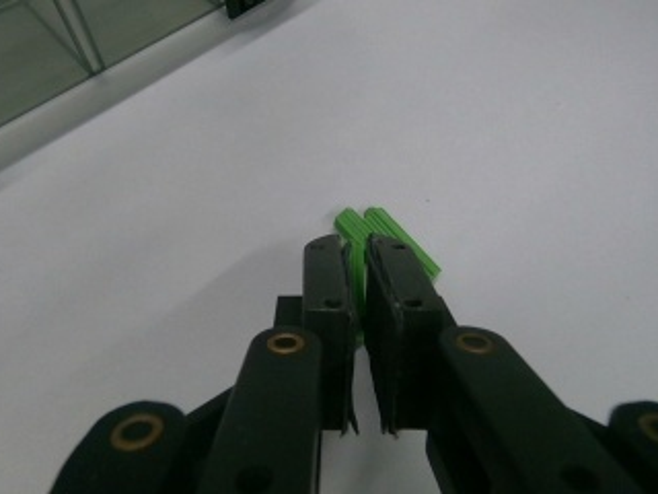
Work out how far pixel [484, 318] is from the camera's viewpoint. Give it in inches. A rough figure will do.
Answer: 5 inches
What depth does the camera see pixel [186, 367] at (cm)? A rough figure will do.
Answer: 10 centimeters
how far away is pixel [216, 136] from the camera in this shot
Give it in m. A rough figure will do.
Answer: 0.13 meters
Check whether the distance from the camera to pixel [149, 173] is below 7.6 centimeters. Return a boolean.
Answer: False
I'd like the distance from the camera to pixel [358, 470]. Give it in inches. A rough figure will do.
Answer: 4 inches
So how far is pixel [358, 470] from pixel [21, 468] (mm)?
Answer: 73 millimeters
